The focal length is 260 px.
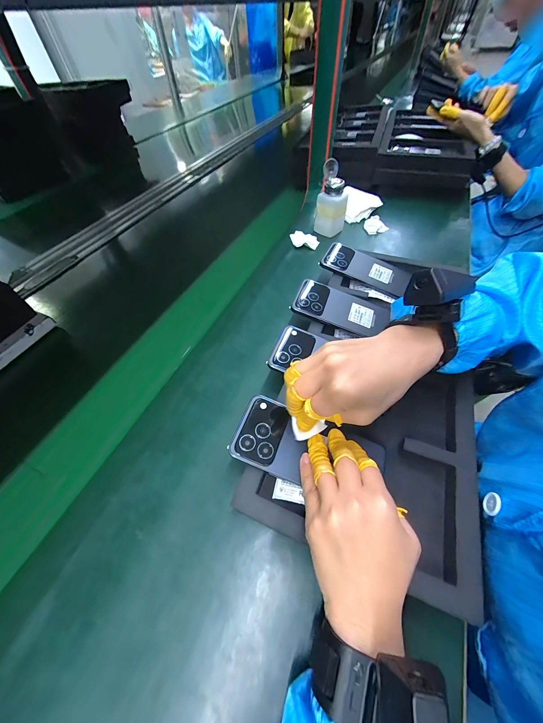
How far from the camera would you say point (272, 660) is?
8.43 inches

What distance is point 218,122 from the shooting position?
2.13 m

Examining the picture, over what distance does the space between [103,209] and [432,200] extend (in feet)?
3.53

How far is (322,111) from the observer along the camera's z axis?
50.8 centimetres

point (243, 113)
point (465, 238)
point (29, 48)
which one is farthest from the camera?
point (243, 113)

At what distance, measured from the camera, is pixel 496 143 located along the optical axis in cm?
62.7

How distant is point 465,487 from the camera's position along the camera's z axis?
0.25 meters

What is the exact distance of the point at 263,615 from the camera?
23.1 centimetres

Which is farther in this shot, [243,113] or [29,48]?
[243,113]

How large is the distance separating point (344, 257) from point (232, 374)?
0.953ft

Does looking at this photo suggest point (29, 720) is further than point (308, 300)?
No

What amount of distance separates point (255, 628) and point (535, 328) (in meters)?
0.38

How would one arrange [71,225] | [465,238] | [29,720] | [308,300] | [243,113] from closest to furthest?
[29,720]
[308,300]
[465,238]
[71,225]
[243,113]

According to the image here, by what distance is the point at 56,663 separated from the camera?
22.2 cm

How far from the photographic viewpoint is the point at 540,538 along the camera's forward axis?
7.62 inches

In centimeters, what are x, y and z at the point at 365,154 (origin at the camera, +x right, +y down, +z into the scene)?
(23.1, -51.1, 64.0)

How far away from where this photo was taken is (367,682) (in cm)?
15.7

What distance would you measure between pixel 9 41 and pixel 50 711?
4.234 ft

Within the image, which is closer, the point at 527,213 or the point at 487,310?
the point at 487,310

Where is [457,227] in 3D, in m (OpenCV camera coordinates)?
(0.444, -0.320, 0.618)

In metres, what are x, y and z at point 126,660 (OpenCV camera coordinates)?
(-0.122, 0.253, 0.219)

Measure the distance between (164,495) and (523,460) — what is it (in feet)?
1.19

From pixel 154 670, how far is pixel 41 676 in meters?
0.10
